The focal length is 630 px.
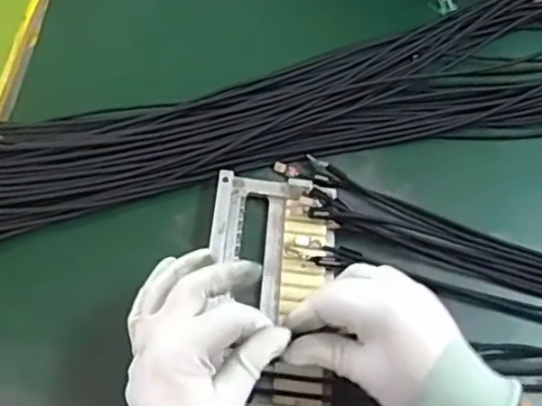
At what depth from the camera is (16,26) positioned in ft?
1.922

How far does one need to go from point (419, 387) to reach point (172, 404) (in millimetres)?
141

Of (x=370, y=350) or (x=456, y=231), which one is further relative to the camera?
(x=456, y=231)

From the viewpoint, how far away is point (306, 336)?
39.8cm

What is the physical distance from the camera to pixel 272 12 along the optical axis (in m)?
0.678

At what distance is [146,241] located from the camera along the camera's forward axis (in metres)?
0.496

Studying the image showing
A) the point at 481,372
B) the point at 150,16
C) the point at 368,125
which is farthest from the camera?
the point at 150,16

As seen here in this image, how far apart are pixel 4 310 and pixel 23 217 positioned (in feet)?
0.284

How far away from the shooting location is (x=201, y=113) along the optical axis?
557 millimetres

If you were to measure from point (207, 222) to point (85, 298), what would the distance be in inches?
4.35

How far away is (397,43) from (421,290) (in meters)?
0.300

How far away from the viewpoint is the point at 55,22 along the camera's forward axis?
651mm

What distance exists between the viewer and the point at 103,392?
427 millimetres

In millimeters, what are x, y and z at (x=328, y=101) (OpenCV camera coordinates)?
(52, -92, 582)

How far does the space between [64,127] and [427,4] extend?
15.91 inches

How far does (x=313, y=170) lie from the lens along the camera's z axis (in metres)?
0.552

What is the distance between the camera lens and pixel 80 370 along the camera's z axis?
1.408 feet

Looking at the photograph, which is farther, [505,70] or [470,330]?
[505,70]

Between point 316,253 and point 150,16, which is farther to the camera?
point 150,16

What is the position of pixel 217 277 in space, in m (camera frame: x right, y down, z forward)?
(-0.035, 0.048, 0.405)

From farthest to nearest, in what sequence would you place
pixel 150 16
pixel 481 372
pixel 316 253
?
pixel 150 16
pixel 316 253
pixel 481 372

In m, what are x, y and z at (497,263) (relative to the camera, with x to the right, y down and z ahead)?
(0.183, 0.050, 0.520)

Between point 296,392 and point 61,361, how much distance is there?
6.47 inches
